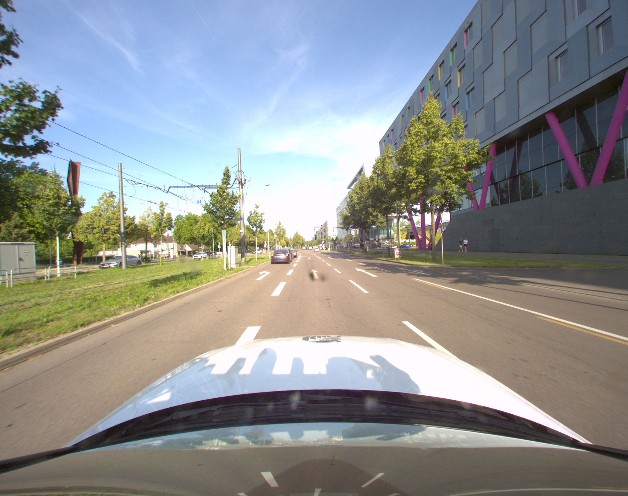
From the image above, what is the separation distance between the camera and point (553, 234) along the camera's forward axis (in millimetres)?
19531

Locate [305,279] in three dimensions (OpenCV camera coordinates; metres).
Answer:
(-0.64, 1.63, 11.92)

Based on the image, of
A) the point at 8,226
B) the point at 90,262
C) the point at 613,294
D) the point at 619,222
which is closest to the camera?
the point at 613,294

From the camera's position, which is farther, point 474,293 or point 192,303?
point 474,293

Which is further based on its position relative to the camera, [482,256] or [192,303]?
[482,256]

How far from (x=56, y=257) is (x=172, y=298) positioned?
14543mm

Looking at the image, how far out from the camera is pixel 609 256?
15.4 meters

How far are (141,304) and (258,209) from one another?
1993cm

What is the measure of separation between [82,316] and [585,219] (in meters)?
27.8

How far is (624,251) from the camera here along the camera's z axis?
15.2 metres

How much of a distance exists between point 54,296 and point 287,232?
131ft

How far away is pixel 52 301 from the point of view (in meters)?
7.99

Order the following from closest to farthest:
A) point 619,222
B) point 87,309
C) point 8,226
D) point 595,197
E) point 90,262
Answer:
point 87,309
point 619,222
point 595,197
point 8,226
point 90,262

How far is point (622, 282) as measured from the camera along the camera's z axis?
7971 mm

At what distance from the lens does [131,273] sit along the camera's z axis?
1952 centimetres

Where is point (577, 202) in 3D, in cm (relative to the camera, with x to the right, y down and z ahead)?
(1944, -329, 1761)

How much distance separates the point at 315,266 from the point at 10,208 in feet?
144

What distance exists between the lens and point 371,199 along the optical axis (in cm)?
2959

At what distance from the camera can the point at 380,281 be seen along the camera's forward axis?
10546mm

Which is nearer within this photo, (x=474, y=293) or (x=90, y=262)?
(x=474, y=293)

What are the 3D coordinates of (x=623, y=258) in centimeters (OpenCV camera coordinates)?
(1805, 72, 1390)

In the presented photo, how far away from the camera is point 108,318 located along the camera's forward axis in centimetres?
517

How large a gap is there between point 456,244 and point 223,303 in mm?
33395
